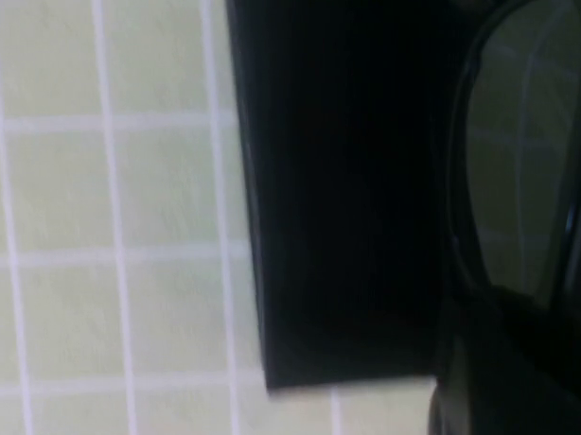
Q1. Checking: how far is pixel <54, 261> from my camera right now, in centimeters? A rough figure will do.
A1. ~23 cm.

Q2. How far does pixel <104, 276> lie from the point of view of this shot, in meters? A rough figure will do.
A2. ~0.23 m.

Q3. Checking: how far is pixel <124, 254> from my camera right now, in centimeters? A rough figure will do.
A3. ~23 cm.

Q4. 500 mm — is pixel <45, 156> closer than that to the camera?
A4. Yes.

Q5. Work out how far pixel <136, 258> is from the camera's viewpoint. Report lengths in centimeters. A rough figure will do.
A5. ~23 cm.

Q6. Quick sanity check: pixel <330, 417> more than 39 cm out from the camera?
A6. No.

